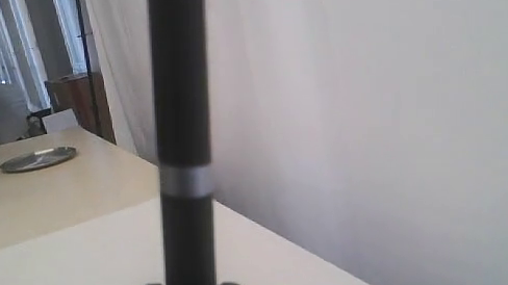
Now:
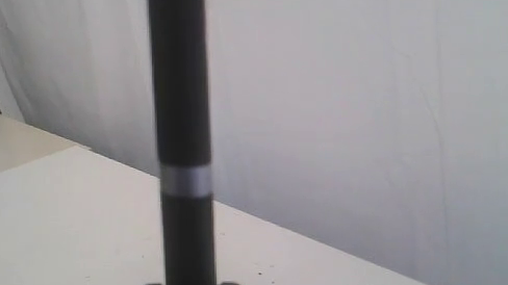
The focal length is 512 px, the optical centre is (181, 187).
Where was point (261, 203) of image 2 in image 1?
[376, 268]
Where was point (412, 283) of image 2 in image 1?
out of view
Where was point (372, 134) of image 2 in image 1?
[503, 222]
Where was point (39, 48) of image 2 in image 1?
hidden
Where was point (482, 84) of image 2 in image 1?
out of view
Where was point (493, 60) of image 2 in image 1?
out of view
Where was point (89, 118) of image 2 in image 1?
hidden
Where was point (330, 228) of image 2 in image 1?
out of view
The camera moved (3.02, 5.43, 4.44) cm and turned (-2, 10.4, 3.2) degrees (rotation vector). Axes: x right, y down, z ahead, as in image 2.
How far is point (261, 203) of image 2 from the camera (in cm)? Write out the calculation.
Same point in image 1: (376, 268)
Lens distortion: small
With the camera's turn undone = (376, 268) rotated by (2, -10.4, -3.2) degrees = (278, 238)
Shift in y = 238 - 203 = 35 px
Pixels from centre = 238 - 187 = 51 px
Depth = (focal length × move down - pixels from centre × move ahead) / shift = (512 × 5.43 - 51 × 4.44) / 35 = (2780.16 - 226.44) / 35 = 2553.72 / 35 = 73.0 cm
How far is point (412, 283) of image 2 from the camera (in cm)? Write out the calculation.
Same point in image 1: out of view, so can't triangulate
Depth by eye ≈ 44.4 cm
